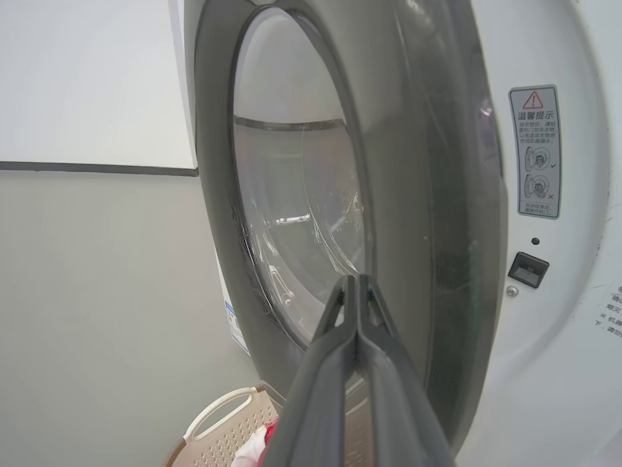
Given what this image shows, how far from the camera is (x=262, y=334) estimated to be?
0.432 m

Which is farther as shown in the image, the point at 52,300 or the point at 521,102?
the point at 52,300

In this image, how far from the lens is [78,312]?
0.838 metres

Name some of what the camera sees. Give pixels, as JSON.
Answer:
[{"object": "door", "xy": [404, 163]}]

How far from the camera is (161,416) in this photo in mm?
612

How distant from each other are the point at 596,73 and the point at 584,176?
56mm

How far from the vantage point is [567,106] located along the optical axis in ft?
0.534

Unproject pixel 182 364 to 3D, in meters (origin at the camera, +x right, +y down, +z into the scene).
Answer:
(-0.275, 0.280, 0.713)

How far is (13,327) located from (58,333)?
0.110 m

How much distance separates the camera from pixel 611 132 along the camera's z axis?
0.144m

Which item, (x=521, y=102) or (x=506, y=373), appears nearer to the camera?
(x=521, y=102)

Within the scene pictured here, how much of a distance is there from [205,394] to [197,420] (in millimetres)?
220

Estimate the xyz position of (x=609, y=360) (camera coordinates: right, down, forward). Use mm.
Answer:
(179, 77, 171)

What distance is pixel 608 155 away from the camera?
0.150 metres

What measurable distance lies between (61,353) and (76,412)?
172mm

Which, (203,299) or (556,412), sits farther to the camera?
(203,299)

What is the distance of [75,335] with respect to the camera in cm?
77.2

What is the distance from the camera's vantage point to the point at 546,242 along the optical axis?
0.195 m
